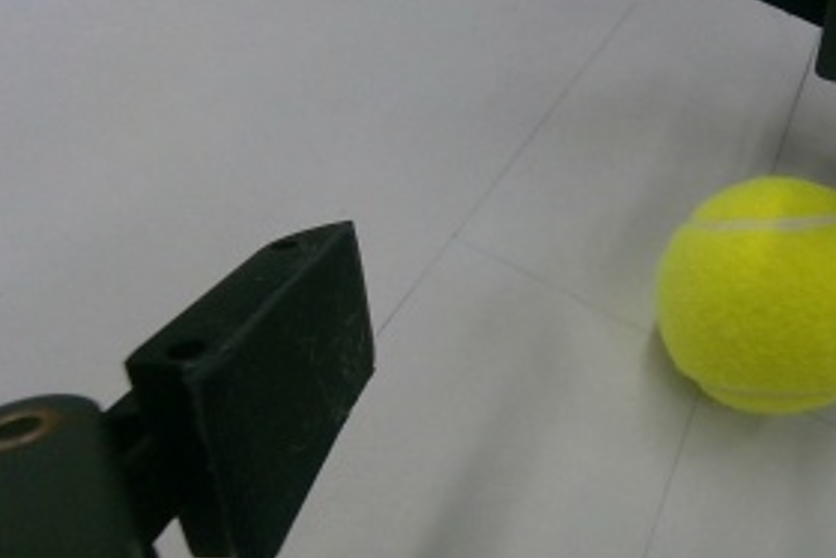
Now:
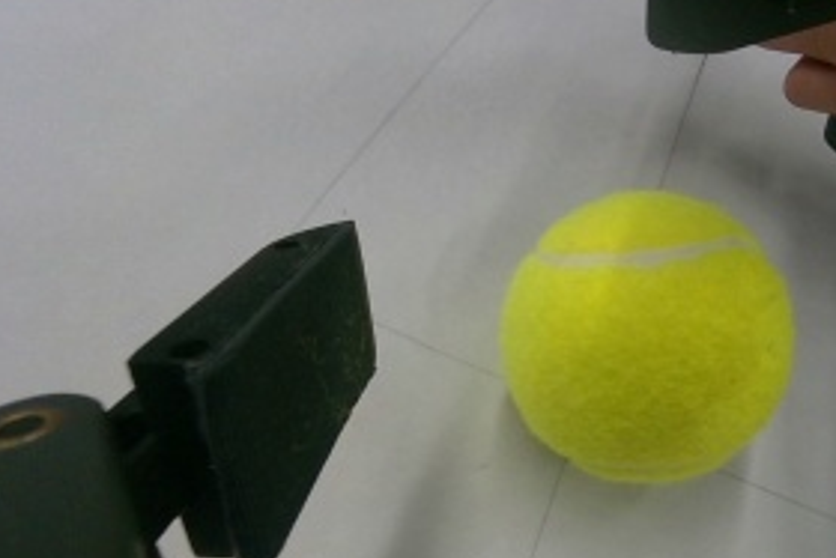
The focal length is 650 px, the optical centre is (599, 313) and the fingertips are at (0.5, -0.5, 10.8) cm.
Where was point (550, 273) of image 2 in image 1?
[707, 235]
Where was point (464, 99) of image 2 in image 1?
[603, 109]
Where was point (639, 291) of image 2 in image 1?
[784, 247]
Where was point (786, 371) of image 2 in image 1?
out of view
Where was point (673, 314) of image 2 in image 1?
[811, 266]
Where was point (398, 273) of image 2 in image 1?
[558, 244]
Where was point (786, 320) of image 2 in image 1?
out of view
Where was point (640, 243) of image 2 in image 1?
[784, 212]
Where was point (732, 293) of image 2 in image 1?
out of view
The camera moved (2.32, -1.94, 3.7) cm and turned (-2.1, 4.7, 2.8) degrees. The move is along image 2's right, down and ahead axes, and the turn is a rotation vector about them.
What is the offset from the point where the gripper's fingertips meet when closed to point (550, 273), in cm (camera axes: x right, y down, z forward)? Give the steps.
Same point in image 1: (707, 235)
Lens distortion: small
Without the rotation = (707, 235) rotated by (2.1, -4.7, -2.8) degrees = (649, 208)
Shift in x = 649 - 550 = 99 px
Pixels from centre = 649 - 599 = 50 px
Depth = (focal length * move right - pixels from centre * move ahead) / shift = (650 * 2.32 - 50 * 3.7) / 99 = (1508 - 185) / 99 = 1323 / 99 = 13.4 cm
Right of the camera = (x - centre x) * depth / focal length = (550 - 599) * 13.4 / 650 = -1.0 cm
Down from the camera = (y - centre y) * depth / focal length = (273 - 313) * 13.4 / 650 = -0.8 cm
From the fingertips = (right, down, depth) - fingertips = (-1.0, -0.8, 13.4) - (0.5, -0.5, 10.8) = (-1.5, -0.3, 2.6) cm
Between the fingers? no
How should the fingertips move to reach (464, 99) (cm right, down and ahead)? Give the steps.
Same point in image 1: (603, 109)
Lens distortion: small
Without the rotation = (603, 109) rotated by (2.1, -4.7, -2.8) degrees = (539, 83)
Shift in x = 539 - 464 = 75 px
Pixels from centre = 539 - 599 = -60 px
Depth = (focal length * move right - pixels from centre * move ahead) / shift = (650 * 2.32 - (-60) * 3.7) / 75 = (1508 - (-222)) / 75 = 1730 / 75 = 23.1 cm
Right of the camera = (x - centre x) * depth / focal length = (464 - 599) * 23.1 / 650 = -4.8 cm
Down from the camera = (y - centre y) * depth / focal length = (99 - 313) * 23.1 / 650 = -7.6 cm
From the fingertips = (right, down, depth) - fingertips = (-4.8, -7.6, 23.1) - (0.5, -0.5, 10.8) = (-5.3, -7.1, 12.3) cm
Between the fingers? no
